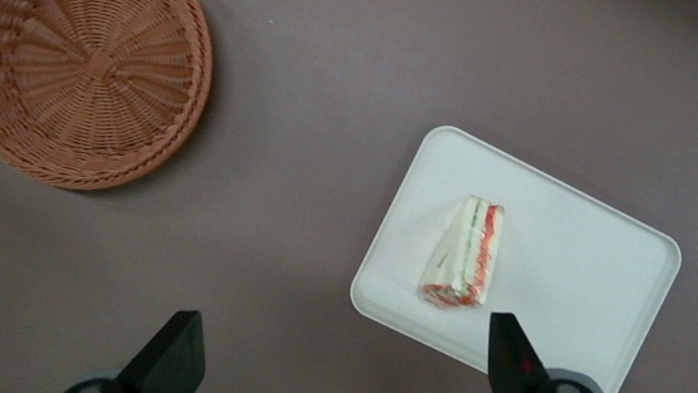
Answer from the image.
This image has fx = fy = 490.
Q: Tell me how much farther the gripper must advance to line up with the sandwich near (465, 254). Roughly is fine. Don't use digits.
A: Thirty-seven centimetres.
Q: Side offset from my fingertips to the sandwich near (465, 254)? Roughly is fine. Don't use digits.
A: Ten centimetres right.
